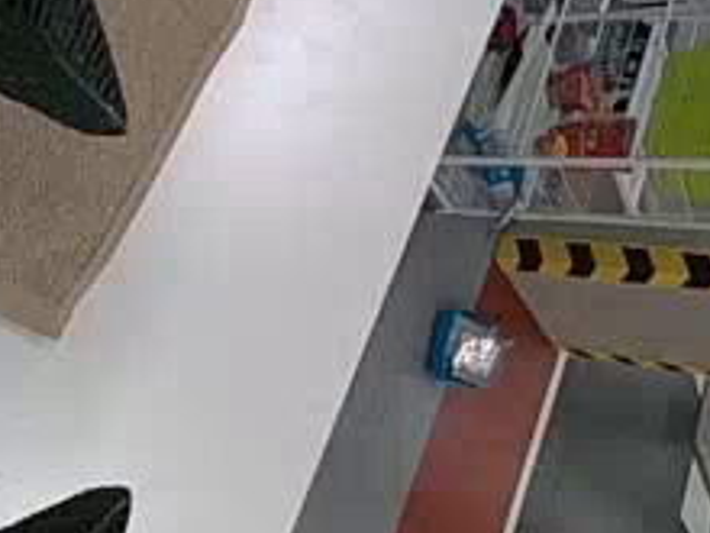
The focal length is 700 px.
<question>Which is at a greater distance from the camera, the spot at (x=414, y=237) or the spot at (x=192, y=292)?</question>
<answer>The spot at (x=414, y=237).</answer>
<question>Is the spot at (x=24, y=150) nearer the camera than the spot at (x=540, y=250) is?</question>
<answer>Yes.</answer>
<question>Give me the difference in range between the spot at (x=408, y=350) and the spot at (x=143, y=40), the first being farther.</question>
<answer>Approximately 66.6 inches.</answer>
<question>what is distance of the spot at (x=204, y=518) to the camera</question>
<answer>Approximately 16.9 inches.</answer>
<question>Distance from the spot at (x=414, y=237) to the spot at (x=204, y=518)?</question>
<answer>Approximately 64.9 inches.</answer>
